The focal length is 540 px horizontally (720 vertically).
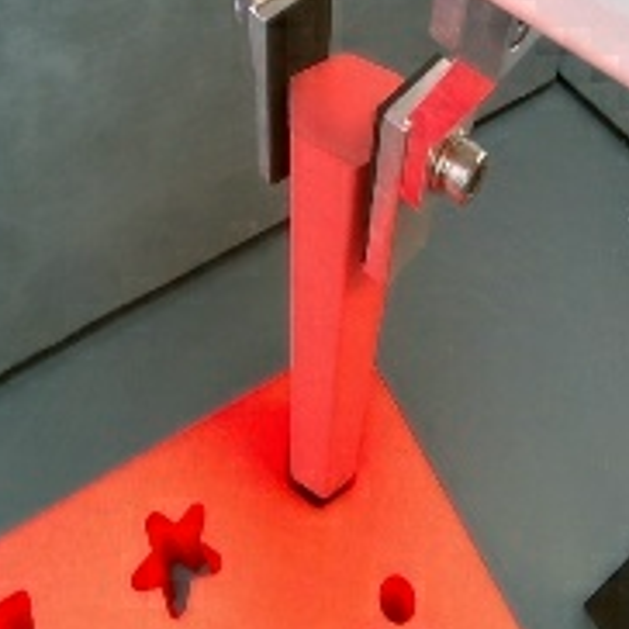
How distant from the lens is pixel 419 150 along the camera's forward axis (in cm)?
11.1

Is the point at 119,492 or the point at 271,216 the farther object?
the point at 271,216

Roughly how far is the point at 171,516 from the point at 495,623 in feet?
0.46

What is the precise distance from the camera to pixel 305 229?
0.478 feet

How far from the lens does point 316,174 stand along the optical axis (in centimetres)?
13.2

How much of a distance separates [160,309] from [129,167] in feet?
0.23

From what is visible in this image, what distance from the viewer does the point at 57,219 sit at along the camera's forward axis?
327 mm

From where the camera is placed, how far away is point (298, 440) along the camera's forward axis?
21.6 cm

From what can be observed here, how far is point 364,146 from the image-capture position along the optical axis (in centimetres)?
12.6

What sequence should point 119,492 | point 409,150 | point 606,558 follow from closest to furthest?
point 409,150
point 119,492
point 606,558

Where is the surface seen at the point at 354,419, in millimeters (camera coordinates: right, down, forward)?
(15, 30, 205)

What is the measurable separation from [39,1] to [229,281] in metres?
0.17

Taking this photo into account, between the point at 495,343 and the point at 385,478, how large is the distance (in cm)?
13.2

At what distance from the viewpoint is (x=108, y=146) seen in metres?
0.34

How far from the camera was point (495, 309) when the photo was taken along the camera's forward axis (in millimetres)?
354

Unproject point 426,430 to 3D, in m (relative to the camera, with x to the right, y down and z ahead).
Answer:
(0.064, 0.050, 0.313)

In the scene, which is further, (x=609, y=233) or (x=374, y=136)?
(x=609, y=233)

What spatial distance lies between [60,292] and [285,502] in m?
0.19

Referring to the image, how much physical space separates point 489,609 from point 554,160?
29.6 centimetres

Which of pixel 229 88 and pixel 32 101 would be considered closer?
pixel 32 101

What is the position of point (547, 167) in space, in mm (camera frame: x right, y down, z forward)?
(180, -85, 420)

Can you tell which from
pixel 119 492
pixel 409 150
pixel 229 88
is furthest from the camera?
pixel 229 88

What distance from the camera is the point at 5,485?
0.30 m
